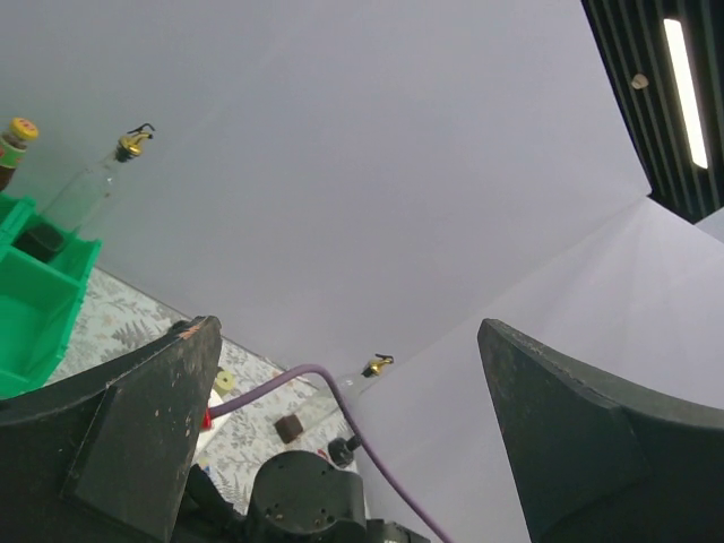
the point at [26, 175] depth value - 73 cm
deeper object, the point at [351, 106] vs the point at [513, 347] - The point at [351, 106]
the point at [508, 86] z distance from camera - 85 cm
